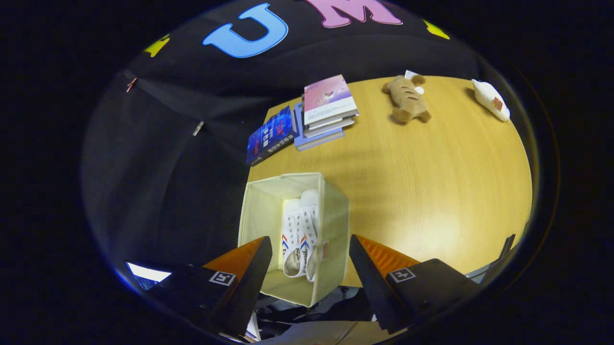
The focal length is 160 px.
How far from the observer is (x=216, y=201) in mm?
857

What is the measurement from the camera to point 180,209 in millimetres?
657

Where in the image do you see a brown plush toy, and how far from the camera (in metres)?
(407,99), 0.343 metres

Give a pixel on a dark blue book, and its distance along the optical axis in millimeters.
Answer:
(271,134), 576 millimeters

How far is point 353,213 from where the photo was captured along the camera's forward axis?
0.383 meters

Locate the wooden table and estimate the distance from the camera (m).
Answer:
[431, 182], 0.305 m

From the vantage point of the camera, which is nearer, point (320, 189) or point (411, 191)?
point (320, 189)

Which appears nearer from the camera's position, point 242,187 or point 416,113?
point 416,113

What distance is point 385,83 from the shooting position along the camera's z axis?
0.483 meters

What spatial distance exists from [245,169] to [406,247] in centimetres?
107.9

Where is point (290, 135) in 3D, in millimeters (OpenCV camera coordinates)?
(-72, -170, 517)

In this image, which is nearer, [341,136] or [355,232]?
[355,232]

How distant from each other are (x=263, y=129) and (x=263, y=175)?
9.54 inches

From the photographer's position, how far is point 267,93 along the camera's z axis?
73.5 cm

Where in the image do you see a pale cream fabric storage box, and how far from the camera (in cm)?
(336, 211), 29.3 cm

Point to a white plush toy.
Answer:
(490,98)

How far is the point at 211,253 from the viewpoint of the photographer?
0.739 metres

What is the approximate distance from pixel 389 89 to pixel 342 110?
0.236m

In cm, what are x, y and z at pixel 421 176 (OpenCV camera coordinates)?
(27.5, -0.6, 32.4)

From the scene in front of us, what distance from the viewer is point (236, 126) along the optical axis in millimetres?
979

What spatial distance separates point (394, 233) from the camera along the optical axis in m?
0.315

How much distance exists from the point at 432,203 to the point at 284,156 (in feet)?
1.677
